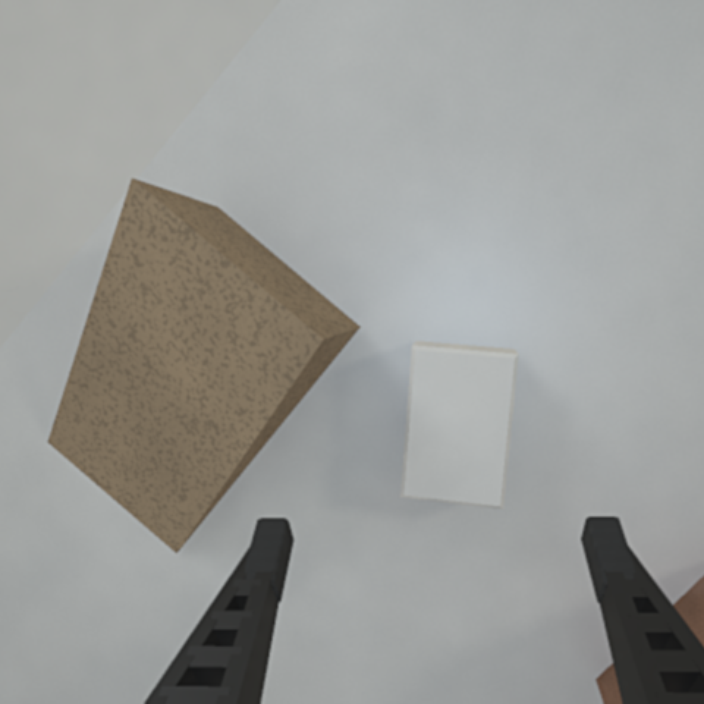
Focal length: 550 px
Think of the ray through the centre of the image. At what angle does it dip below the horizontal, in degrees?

About 76°

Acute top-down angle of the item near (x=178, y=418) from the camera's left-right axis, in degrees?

About 51°

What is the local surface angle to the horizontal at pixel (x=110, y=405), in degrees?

About 24°

